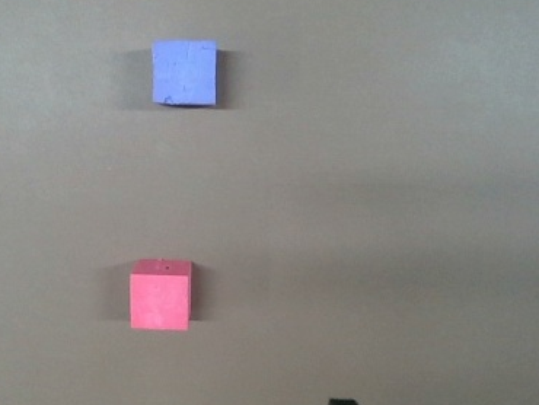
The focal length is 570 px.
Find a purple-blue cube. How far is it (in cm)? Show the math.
Location: (184, 64)
Endpoints: (185, 41), (185, 105)
Span in the image = 105 - 41 = 64 px
Physical span ≈ 6.0 cm
Depth = focal length · physical span / span in the image = 570 · 6.0 / 64 = 53.4 cm
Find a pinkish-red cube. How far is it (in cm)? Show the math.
Location: (160, 283)
Endpoints: (160, 260), (160, 328)
Span in the image = 328 - 260 = 68 px
Physical span ≈ 7.4 cm
Depth = focal length · physical span / span in the image = 570 · 7.4 / 68 = 62.0 cm
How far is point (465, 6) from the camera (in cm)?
57.5
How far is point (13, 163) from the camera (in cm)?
61.8
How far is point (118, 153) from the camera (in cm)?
61.3
